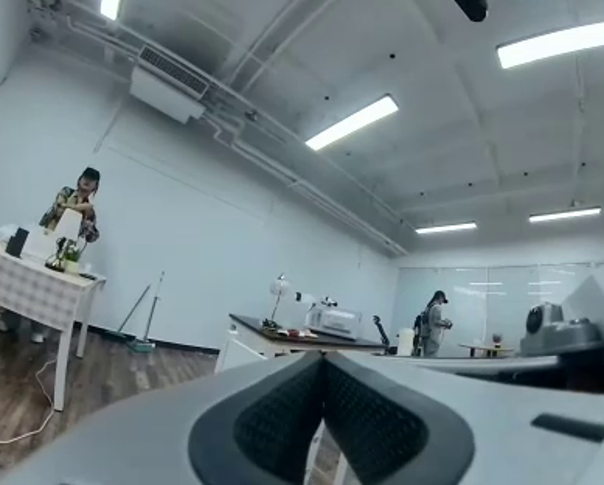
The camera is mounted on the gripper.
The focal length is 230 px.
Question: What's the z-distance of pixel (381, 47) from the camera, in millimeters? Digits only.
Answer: 2076

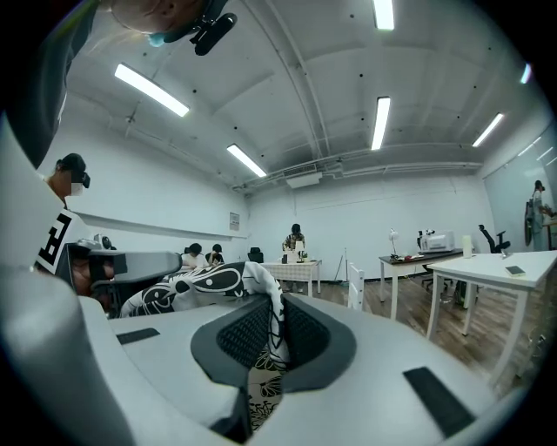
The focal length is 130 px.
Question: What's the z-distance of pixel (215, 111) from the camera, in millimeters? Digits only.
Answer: 1819

